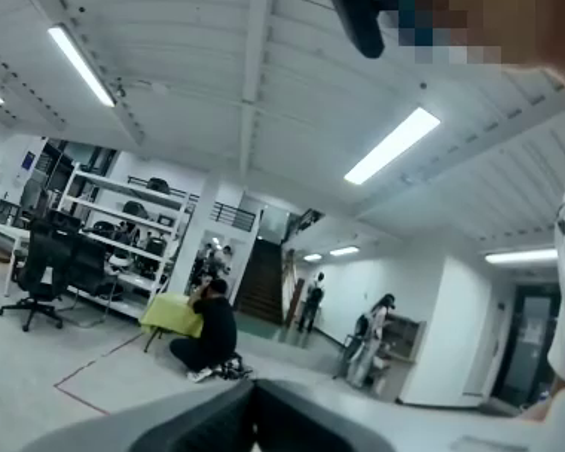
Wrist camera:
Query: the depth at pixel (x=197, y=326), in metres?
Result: 1.93 meters.
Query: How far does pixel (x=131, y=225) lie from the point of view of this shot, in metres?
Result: 2.97 meters.
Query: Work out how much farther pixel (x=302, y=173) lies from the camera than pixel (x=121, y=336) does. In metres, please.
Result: 1.85 meters.
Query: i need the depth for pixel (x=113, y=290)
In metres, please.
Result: 2.19 meters.
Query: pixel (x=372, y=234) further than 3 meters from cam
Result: Yes.
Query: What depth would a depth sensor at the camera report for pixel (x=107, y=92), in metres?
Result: 1.96 meters.
